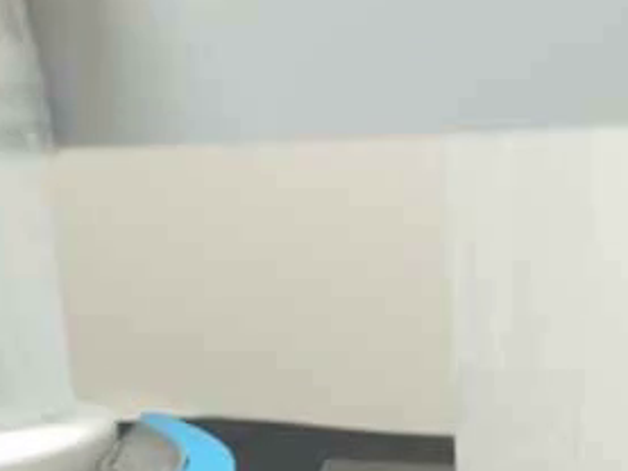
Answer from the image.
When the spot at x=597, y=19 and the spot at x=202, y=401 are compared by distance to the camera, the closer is the spot at x=597, y=19.
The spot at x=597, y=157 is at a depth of 30.8 centimetres.
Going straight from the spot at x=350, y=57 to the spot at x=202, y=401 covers 100.1 centimetres.
